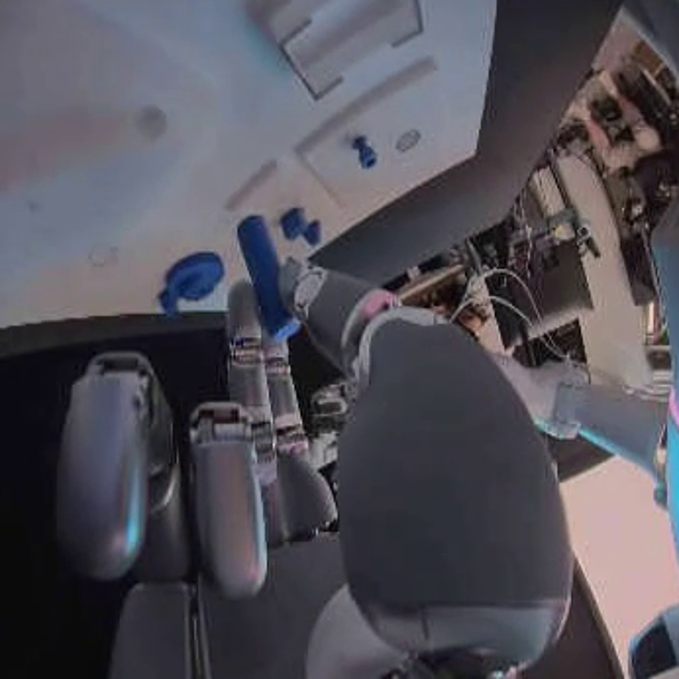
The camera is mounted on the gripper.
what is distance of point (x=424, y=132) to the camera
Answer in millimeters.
211 millimeters
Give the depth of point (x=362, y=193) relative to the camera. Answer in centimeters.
26.9 centimeters
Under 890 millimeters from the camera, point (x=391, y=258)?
Yes
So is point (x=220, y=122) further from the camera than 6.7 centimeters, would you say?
Yes
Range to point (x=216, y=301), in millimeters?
341 millimeters
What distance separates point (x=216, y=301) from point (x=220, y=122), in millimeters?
242 millimeters
